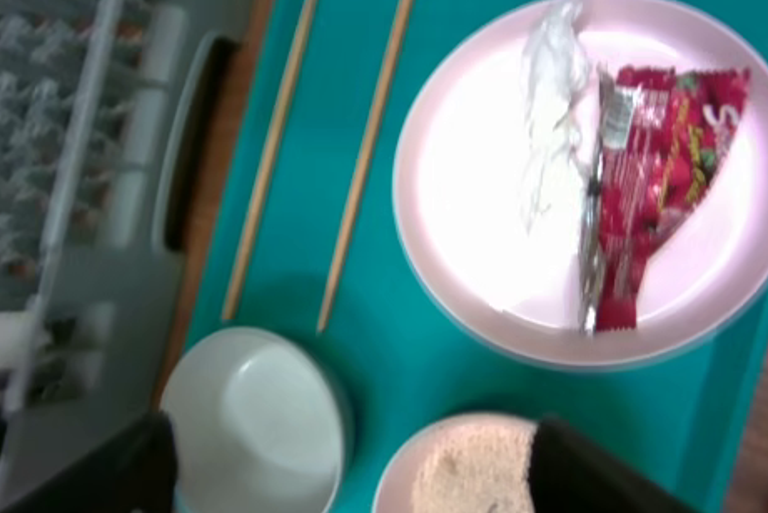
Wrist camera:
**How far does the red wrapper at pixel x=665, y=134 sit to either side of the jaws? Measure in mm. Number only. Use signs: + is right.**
147

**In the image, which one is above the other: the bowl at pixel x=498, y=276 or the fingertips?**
The bowl at pixel x=498, y=276.

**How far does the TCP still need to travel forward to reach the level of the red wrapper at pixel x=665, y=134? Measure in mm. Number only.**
181

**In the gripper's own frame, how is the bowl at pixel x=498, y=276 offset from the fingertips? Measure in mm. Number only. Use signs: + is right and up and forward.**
[79, -68, 190]

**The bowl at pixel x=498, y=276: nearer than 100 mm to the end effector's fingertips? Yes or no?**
No.

